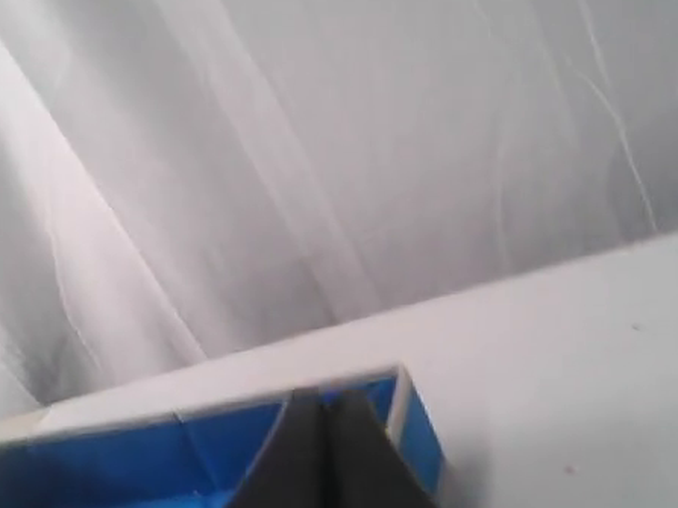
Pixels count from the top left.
camera-to-blue box seen at (196, 432) distance = 61.4 cm
camera-to-spot at (246, 185) distance = 86.0 cm
camera-to-spot at (281, 323) distance = 95.4 cm
camera-to-spot at (293, 144) distance = 82.3 cm
